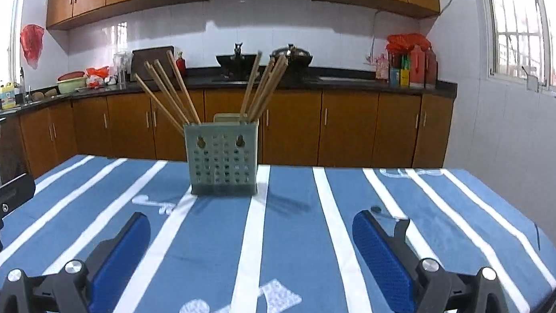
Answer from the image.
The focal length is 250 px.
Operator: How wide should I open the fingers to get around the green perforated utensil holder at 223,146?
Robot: Approximately 12.7 cm.
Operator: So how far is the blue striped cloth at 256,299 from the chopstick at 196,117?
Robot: Around 30.5 cm.
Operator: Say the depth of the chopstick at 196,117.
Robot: Approximately 42.1 cm.
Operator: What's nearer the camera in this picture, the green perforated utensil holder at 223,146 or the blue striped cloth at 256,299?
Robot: The blue striped cloth, it seems.
